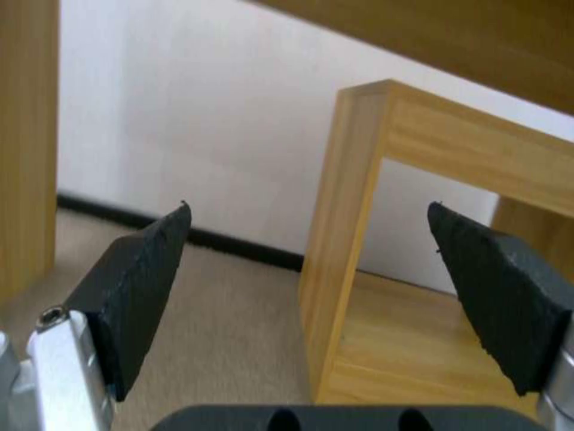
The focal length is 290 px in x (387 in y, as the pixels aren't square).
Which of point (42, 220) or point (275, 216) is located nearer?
point (42, 220)

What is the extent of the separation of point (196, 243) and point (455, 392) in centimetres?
84.7

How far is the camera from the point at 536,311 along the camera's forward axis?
0.249ft

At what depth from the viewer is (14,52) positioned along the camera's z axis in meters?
0.556

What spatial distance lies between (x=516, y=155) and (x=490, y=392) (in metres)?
0.395

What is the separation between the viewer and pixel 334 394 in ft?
1.966

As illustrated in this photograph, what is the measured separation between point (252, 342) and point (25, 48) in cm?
66.5

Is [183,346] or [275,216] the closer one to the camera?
[183,346]

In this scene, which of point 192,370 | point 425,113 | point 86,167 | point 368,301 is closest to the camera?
point 425,113

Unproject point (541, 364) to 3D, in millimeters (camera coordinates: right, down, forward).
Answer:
(67, 30, 75)

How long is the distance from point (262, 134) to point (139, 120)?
1.368 ft

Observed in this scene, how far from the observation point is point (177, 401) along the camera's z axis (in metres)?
0.542

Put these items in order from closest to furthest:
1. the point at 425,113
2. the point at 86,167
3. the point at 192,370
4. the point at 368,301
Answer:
1. the point at 425,113
2. the point at 192,370
3. the point at 368,301
4. the point at 86,167

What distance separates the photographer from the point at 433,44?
689 mm

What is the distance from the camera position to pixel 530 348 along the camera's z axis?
78 millimetres

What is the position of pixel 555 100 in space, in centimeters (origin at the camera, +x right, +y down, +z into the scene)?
(68.1, -21.6, 73.0)

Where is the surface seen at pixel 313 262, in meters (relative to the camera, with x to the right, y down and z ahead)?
(0.076, 0.104, 0.841)

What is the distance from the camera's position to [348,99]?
2.419ft

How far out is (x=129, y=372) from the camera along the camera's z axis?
0.262ft

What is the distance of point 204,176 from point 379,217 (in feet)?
2.126

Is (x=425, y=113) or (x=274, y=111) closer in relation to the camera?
(x=425, y=113)

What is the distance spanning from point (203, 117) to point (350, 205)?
2.033 feet

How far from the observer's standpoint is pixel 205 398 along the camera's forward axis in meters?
0.564
